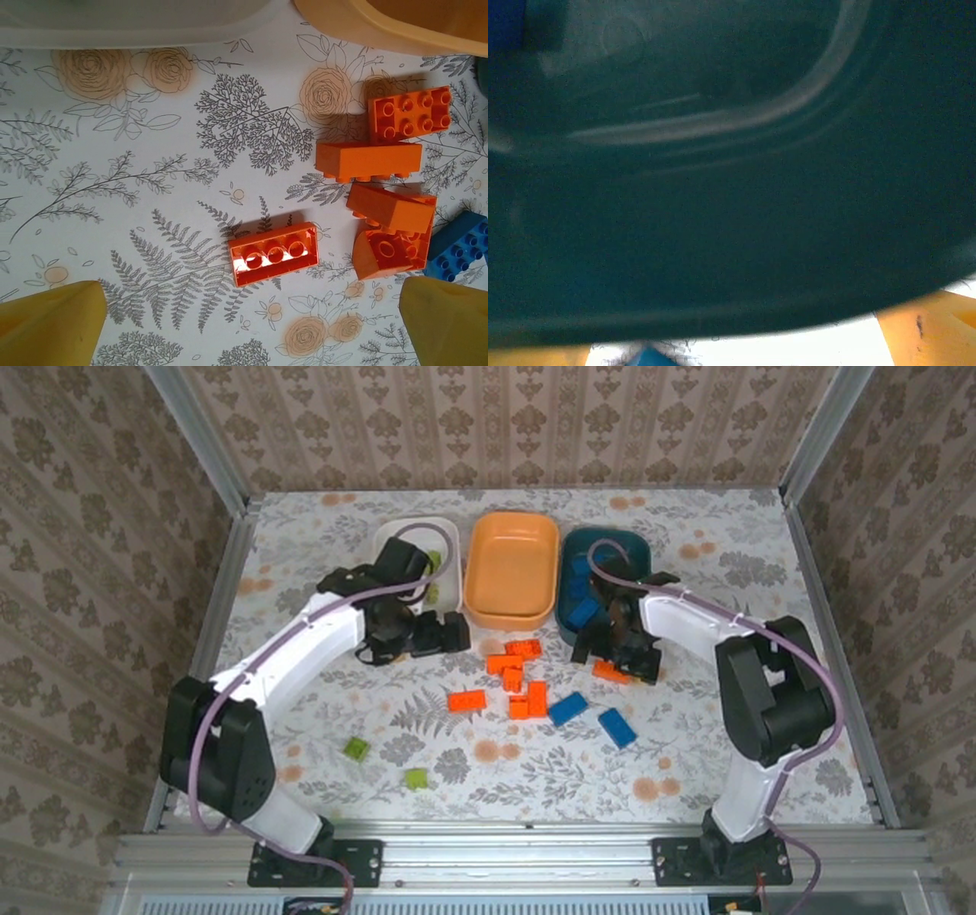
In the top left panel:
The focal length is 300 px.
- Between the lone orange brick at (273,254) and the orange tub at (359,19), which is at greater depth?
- The lone orange brick.
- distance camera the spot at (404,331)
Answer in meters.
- 0.281 meters.
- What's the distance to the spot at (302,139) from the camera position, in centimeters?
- 20.9 centimeters.
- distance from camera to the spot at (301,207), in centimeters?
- 22.1 centimeters.
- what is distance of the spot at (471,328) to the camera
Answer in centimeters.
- 6.5 centimeters.
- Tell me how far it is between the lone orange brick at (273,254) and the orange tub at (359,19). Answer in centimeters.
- 15.3 centimeters.
